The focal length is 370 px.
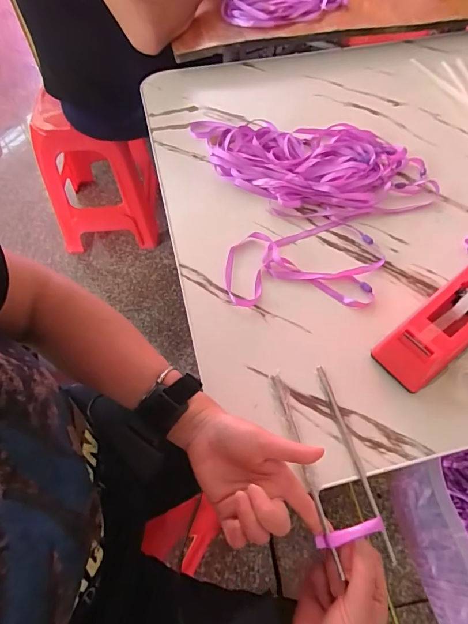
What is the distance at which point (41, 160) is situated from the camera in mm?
1170

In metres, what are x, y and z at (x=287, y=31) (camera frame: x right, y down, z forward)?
(0.111, -0.578, 0.764)

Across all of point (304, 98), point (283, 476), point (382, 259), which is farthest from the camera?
point (304, 98)

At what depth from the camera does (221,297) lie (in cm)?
46.3

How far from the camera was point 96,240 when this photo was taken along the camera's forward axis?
148.3 cm

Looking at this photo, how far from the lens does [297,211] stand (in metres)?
0.535

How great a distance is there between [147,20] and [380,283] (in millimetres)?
687

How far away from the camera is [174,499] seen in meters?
0.545

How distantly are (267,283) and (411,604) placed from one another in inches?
36.64

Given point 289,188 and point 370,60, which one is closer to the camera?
point 289,188

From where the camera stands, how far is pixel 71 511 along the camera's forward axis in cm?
23.7

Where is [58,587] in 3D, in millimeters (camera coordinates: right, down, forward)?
(-97, 153, 206)

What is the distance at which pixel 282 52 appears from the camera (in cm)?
78.3

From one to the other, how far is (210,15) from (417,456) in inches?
36.60

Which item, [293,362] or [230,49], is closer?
[293,362]

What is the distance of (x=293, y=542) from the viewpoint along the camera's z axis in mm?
960

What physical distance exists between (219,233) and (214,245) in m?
0.027

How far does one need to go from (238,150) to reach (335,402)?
1.386 ft

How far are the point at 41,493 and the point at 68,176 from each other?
162.4 cm

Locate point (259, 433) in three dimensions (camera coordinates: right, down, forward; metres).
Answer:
(0.022, 0.105, 0.321)

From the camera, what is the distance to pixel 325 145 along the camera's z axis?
581mm

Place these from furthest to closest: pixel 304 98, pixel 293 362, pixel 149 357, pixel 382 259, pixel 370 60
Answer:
pixel 370 60 > pixel 304 98 > pixel 382 259 > pixel 293 362 > pixel 149 357

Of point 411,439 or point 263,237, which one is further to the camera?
point 263,237
